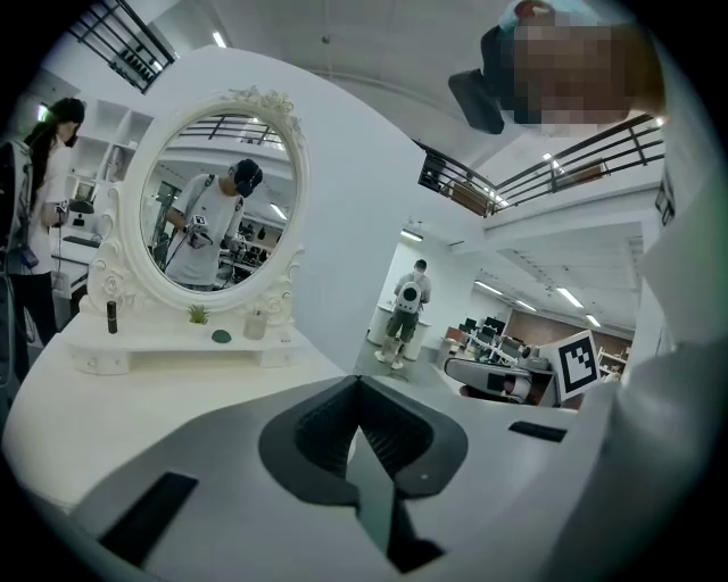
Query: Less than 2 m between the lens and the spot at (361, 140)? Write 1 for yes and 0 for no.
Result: 1
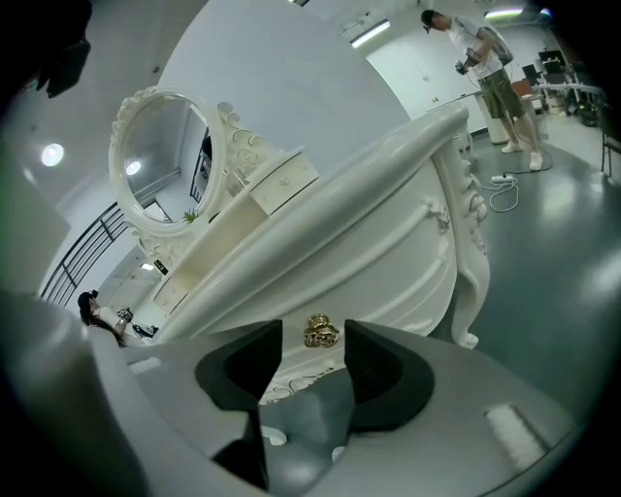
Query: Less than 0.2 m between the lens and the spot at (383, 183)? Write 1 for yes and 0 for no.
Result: 1
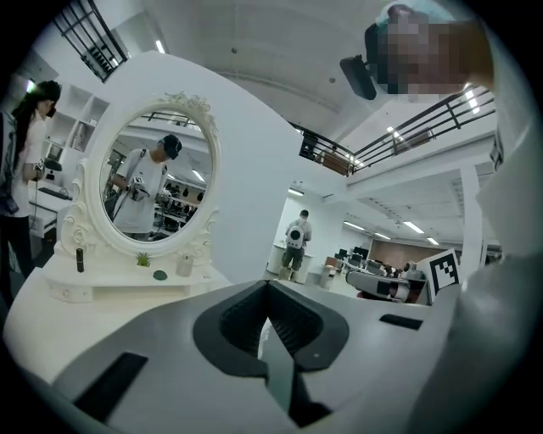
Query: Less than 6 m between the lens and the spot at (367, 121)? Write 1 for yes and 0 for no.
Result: 1
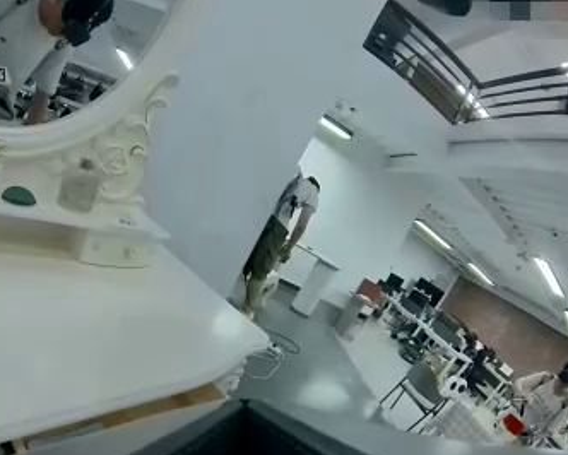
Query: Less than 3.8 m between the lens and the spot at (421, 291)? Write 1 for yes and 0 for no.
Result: 0
